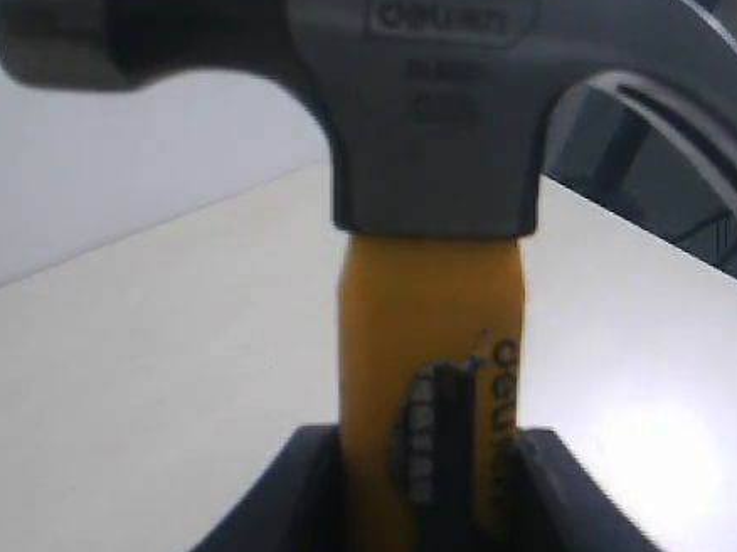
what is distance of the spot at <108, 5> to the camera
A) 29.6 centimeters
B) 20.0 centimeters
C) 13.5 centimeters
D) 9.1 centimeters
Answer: D
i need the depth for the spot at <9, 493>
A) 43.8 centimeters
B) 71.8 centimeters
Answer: A
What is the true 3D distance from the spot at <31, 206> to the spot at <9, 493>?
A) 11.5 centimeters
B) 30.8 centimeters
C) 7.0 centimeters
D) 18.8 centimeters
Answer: D
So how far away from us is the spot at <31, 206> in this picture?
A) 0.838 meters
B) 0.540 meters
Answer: B
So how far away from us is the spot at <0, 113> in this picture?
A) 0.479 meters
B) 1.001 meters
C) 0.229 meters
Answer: A
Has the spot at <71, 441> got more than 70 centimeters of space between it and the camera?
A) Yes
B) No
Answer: B
